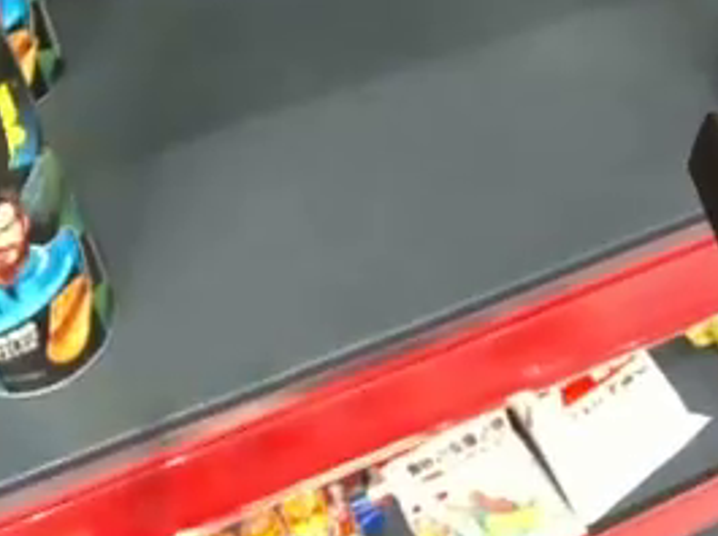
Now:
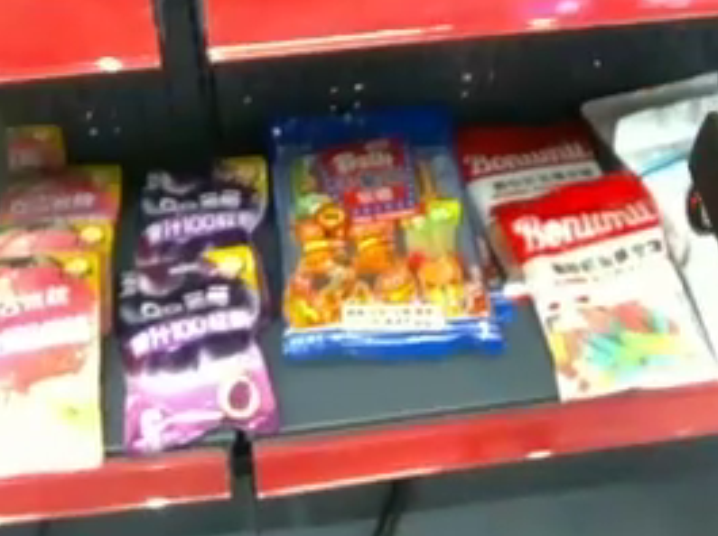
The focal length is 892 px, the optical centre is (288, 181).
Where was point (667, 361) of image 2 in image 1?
[533, 531]
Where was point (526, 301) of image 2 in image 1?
[391, 503]
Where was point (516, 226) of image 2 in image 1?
hidden
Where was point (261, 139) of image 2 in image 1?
hidden
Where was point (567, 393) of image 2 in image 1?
out of view
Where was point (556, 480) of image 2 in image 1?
out of view
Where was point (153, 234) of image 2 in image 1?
hidden
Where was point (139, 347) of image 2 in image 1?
out of view
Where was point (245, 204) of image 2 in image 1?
hidden
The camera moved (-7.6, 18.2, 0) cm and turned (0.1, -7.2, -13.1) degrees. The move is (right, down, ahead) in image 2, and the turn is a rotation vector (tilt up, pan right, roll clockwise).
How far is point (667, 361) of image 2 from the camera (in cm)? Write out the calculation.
Match in image 1: (533, 531)
Lens distortion: small
With the camera's turn undone = (533, 531) rotated by (-0.1, 7.2, 13.1) degrees = (567, 607)
Shift in y = 607 - 361 = 246 px
Pixels from centre = 607 - 181 = 426 px
Depth = (focal length · move down - pixels from centre · move ahead) / shift = (892 · 18.2 - 426 · 0) / 246 = (16234.4 - 0) / 246 = 16234.4 / 246 = 66.0 cm
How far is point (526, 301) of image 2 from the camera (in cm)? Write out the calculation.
Match in image 1: (391, 503)
Lens distortion: small
With the camera's turn undone = (391, 503) rotated by (-0.1, 7.2, 13.1) degrees = (428, 539)
Shift in y = 539 - 301 = 238 px
Pixels from centre = 539 - 181 = 358 px
Depth = (focal length · move down - pixels from centre · move ahead) / shift = (892 · 18.2 - 358 · 0) / 238 = (16234.4 - 0) / 238 = 16234.4 / 238 = 68.2 cm
